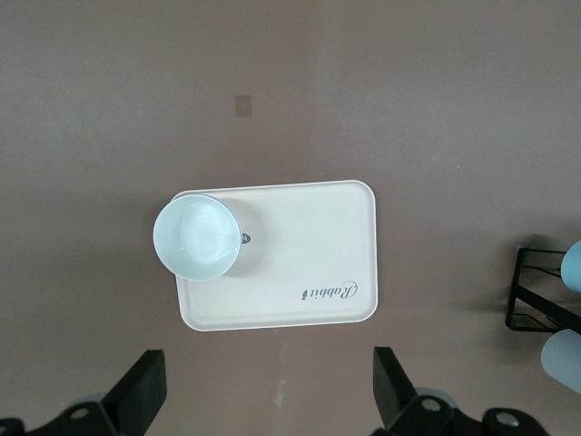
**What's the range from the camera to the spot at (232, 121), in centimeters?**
~51.1 cm

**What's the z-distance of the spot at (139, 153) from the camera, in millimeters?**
~519 mm

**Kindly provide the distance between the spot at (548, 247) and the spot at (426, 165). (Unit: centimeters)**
~23.4 cm

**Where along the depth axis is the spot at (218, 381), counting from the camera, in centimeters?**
~57.5 cm

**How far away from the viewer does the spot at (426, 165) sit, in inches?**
~20.5 in

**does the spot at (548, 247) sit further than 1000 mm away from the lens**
no

